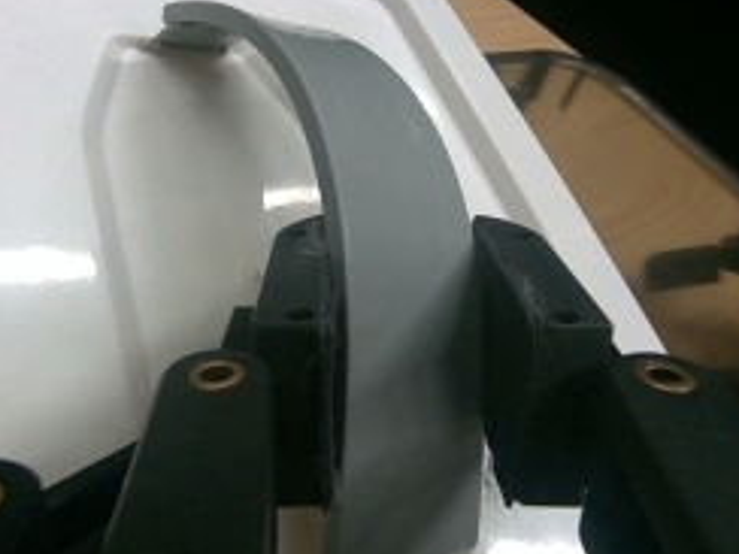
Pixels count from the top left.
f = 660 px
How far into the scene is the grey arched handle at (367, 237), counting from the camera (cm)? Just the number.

8.7

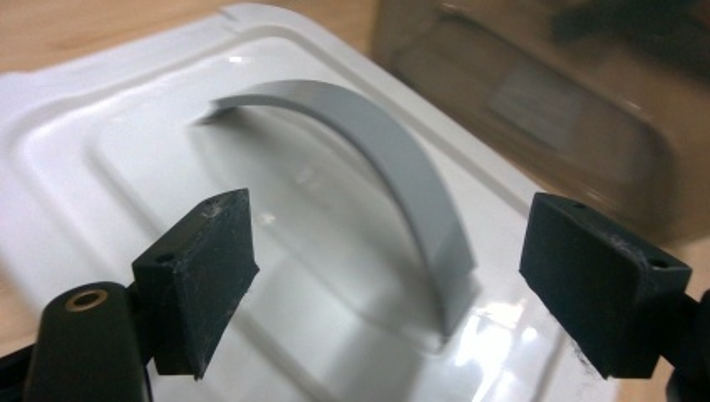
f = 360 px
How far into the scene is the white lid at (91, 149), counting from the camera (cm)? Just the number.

14.0

